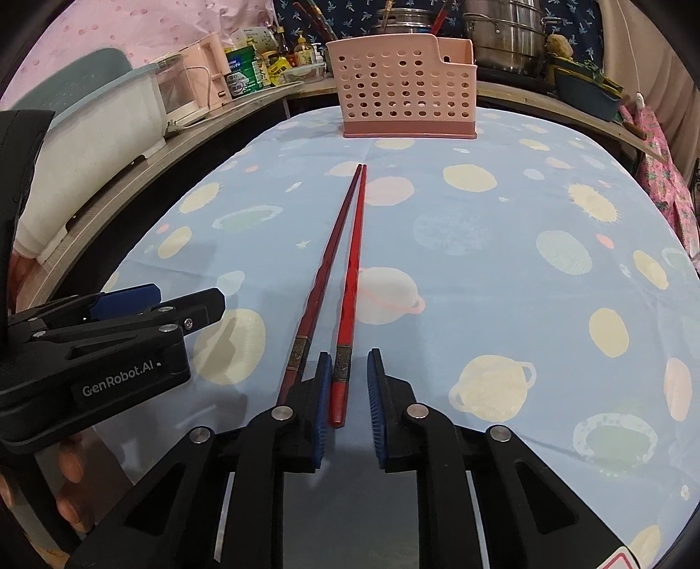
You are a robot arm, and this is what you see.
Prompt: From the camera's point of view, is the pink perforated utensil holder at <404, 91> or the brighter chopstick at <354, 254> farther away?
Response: Looks like the pink perforated utensil holder.

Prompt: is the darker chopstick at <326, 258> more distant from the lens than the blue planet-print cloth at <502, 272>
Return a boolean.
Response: true

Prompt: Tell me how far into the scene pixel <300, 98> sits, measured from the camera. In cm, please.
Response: About 59.9 cm from the camera.

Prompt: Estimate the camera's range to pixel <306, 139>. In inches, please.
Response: That's 13.9 in.

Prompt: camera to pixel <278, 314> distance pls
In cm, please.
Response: I'd estimate 15.7 cm.

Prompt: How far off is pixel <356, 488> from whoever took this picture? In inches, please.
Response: Its depth is about 3.6 in.

